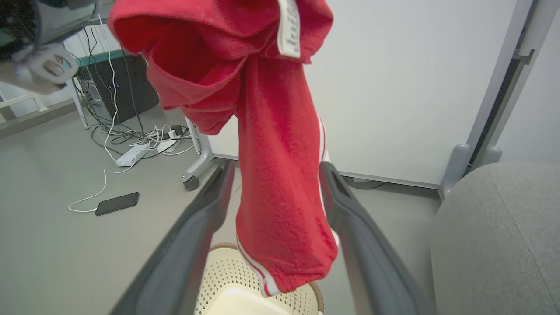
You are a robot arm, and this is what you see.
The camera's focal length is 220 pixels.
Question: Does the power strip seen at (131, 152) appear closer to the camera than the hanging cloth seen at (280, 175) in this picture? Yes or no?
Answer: No

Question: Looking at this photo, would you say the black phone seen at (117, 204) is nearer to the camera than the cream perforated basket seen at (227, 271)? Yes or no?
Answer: No

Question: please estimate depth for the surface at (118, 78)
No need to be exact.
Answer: It's 158 centimeters away.

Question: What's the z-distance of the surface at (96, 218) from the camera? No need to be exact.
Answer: About 82 centimeters from the camera.

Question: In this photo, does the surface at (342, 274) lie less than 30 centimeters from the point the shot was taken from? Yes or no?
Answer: No

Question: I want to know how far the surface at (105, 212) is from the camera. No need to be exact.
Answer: The depth is 84 centimeters.

